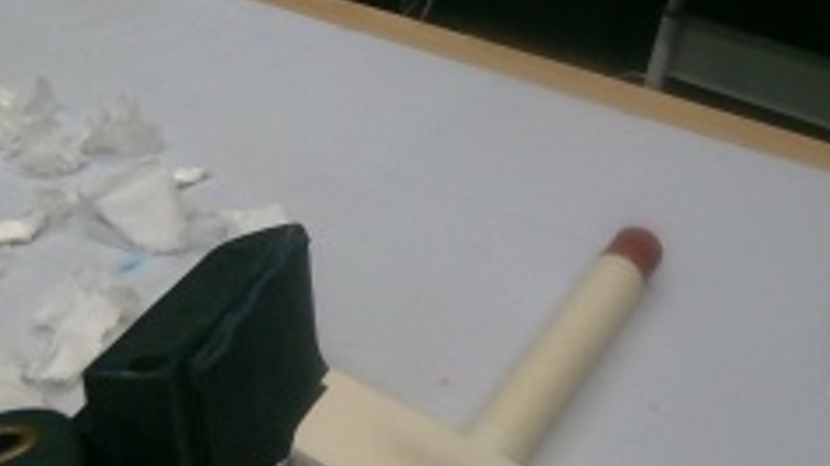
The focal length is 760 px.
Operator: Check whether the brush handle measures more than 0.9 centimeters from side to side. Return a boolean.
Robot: true
